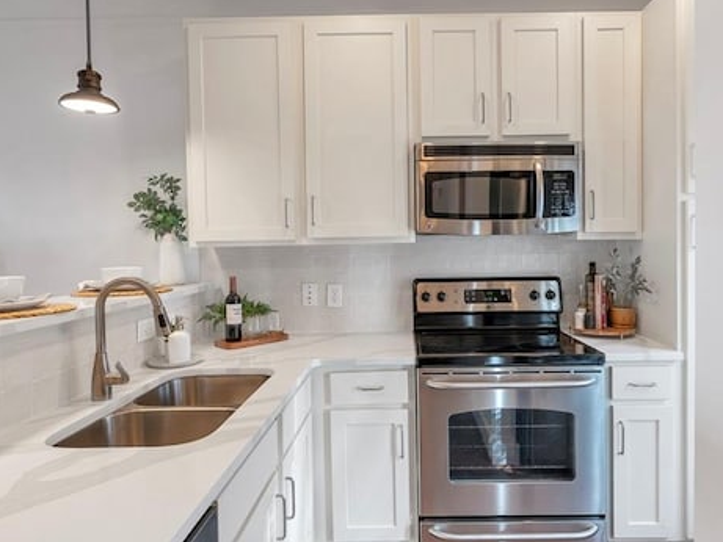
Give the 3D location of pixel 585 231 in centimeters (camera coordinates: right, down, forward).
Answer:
(106, -19, 229)

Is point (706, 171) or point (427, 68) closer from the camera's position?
point (706, 171)

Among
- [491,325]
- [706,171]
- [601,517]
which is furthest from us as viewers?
[491,325]

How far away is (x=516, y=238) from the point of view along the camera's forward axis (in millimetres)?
2599

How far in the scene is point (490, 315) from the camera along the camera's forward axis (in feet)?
8.42

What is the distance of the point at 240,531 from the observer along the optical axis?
1.27 m

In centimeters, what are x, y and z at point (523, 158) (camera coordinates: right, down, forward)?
(75, -52, 224)

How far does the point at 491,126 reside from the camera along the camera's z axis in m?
2.27

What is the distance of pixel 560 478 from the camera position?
2.05m

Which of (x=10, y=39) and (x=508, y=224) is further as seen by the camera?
(x=10, y=39)

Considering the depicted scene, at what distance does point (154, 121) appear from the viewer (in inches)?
109

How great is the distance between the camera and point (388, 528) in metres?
2.17

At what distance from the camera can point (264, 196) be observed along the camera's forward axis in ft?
7.84

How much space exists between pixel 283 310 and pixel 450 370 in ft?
3.44

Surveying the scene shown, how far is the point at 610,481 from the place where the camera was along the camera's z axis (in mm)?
2085

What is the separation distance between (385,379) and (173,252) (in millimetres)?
1247

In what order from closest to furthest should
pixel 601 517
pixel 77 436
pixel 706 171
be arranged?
1. pixel 706 171
2. pixel 77 436
3. pixel 601 517

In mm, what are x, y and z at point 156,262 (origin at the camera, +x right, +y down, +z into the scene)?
(-1114, -52, 2830)

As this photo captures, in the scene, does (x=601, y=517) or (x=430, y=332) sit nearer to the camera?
(x=601, y=517)

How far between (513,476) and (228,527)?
131 cm

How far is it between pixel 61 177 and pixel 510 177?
7.81 ft

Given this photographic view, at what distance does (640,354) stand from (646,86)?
120 cm

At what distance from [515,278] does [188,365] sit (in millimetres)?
1613
